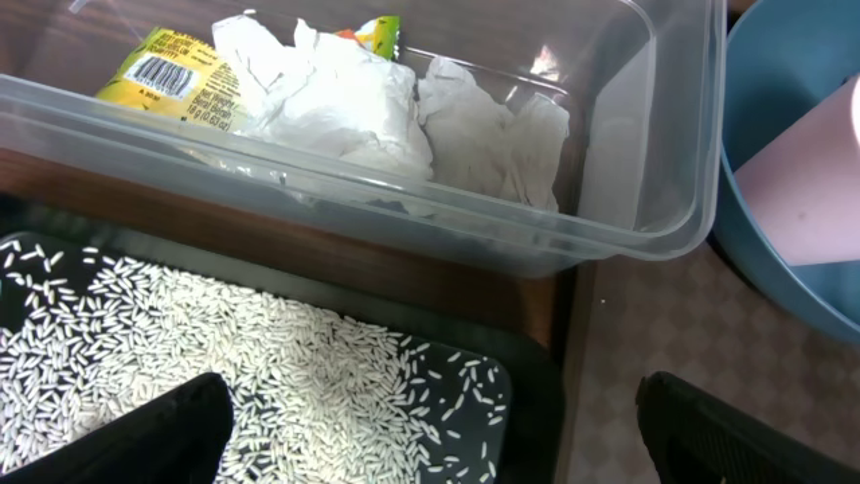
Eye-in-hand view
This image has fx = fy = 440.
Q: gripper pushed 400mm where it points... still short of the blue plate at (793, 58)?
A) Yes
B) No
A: B) No
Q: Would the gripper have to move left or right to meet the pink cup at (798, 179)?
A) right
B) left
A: A) right
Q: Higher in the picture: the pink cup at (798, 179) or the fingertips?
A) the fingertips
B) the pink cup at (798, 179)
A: B) the pink cup at (798, 179)
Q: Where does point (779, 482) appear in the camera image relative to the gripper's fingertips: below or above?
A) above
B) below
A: B) below
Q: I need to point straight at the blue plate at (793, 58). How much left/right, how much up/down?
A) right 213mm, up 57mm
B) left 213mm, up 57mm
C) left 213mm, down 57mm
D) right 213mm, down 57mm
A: A) right 213mm, up 57mm
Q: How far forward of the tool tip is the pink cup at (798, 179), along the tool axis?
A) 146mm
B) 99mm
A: B) 99mm
